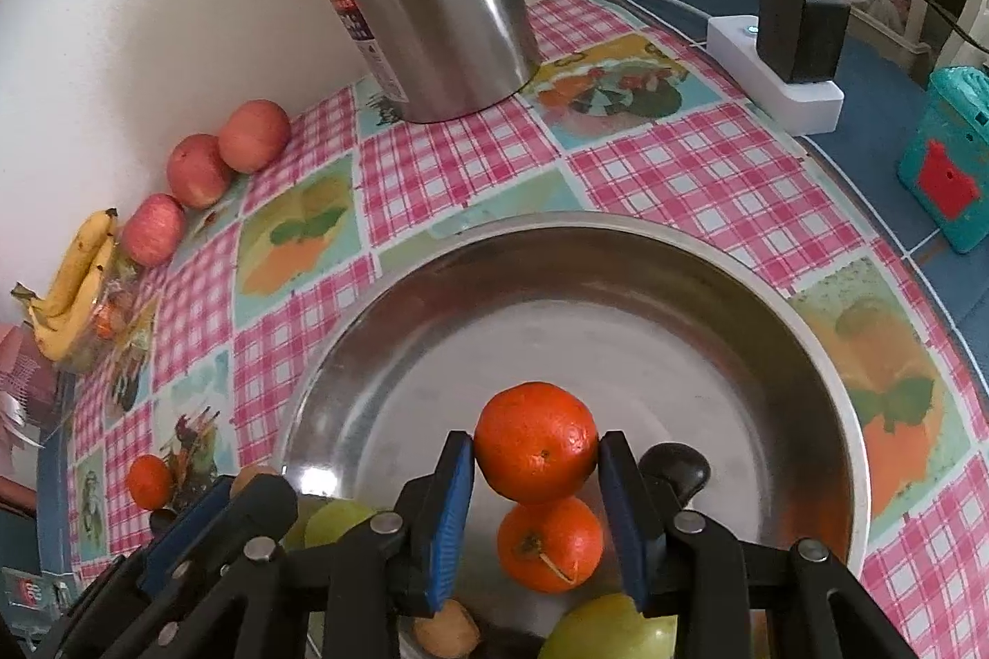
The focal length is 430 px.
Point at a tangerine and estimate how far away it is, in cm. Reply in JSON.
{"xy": [535, 441], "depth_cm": 11.2}
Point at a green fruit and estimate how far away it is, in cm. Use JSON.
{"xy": [601, 653], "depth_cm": 10.1}
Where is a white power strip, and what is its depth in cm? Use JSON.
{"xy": [801, 107], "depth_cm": 18.3}
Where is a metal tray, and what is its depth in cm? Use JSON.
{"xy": [658, 329], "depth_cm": 17.1}
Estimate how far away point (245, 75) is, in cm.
28.7
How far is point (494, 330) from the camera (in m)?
0.190
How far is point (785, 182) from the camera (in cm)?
18.9
